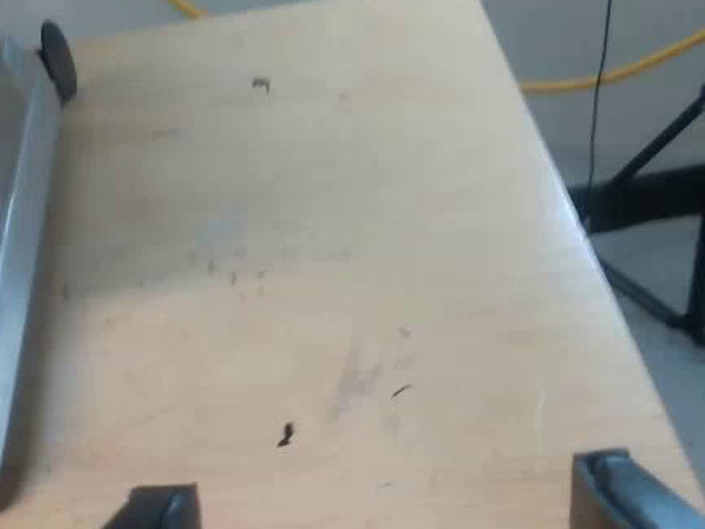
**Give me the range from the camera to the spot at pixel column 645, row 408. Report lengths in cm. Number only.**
42.9

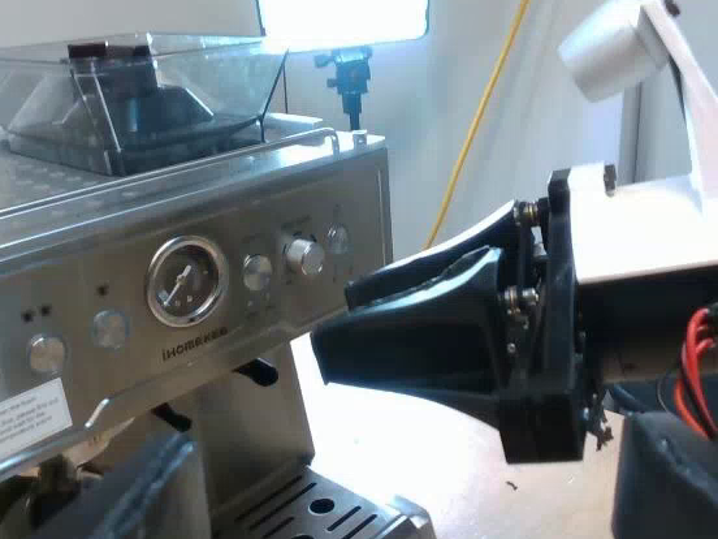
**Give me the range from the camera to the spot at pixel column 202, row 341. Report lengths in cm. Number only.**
39.9

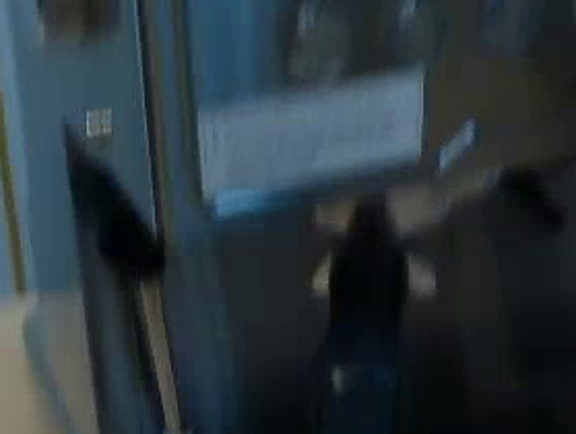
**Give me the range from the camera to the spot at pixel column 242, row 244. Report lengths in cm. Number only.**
47.8

